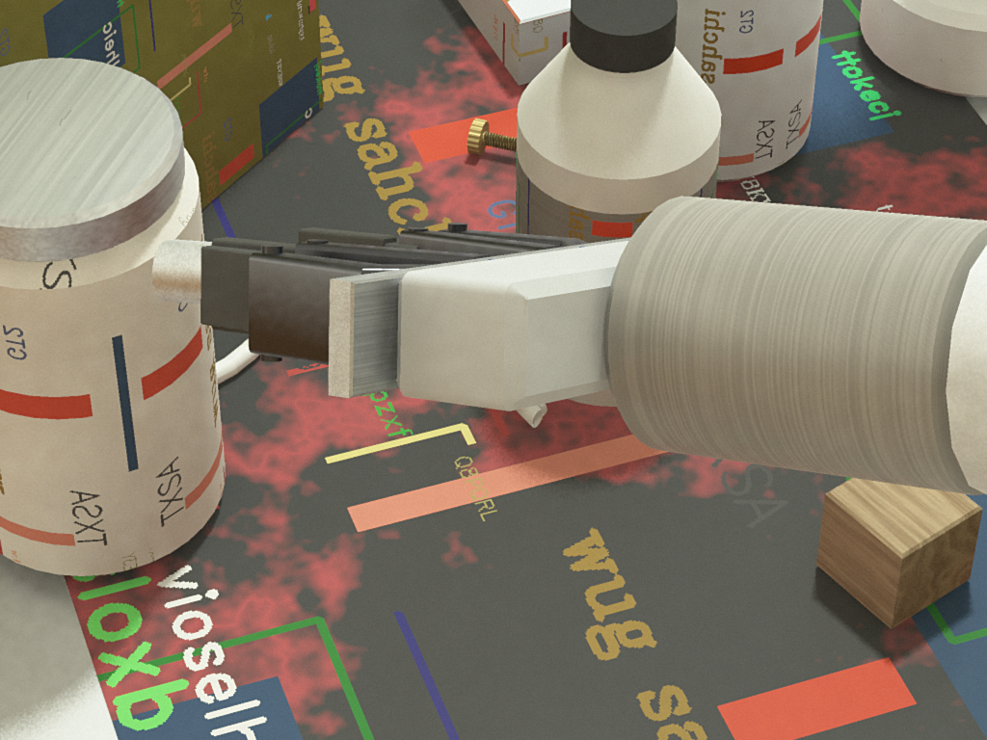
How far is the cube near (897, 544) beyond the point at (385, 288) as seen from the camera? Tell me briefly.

by 8.8 in

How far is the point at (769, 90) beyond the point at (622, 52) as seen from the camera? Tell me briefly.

by 4.8 in

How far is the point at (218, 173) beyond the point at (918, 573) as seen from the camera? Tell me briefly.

by 5.5 in

